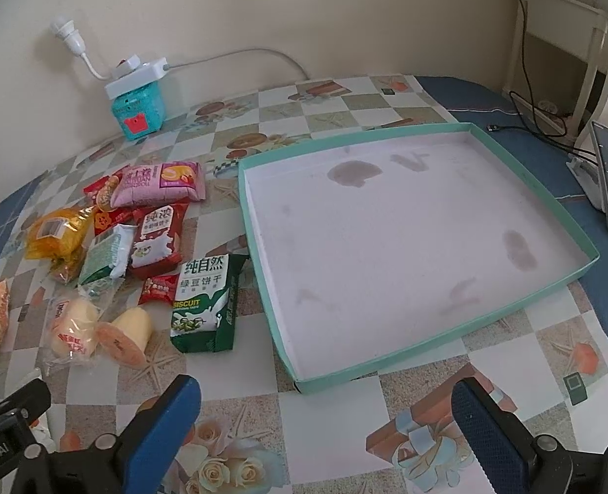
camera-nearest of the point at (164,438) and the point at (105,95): the point at (164,438)
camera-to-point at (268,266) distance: 0.238 meters
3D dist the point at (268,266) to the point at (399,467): 0.172 meters
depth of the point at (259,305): 0.220 meters
